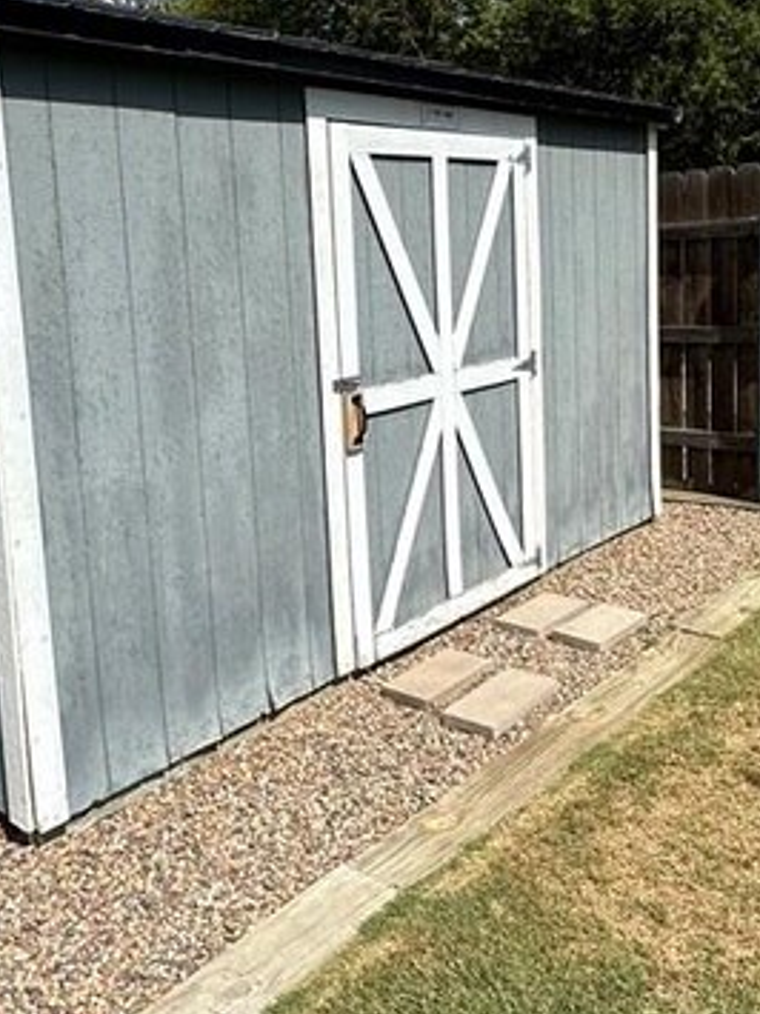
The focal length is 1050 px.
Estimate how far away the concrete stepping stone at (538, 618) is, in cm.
489.1
